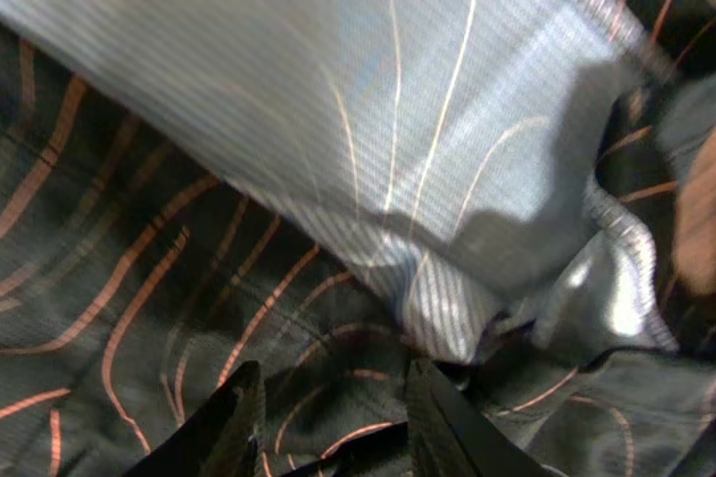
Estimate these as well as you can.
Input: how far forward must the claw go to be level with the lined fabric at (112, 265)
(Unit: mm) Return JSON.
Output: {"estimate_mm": 21}
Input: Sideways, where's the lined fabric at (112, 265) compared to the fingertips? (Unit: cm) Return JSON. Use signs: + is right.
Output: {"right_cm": -5.5}
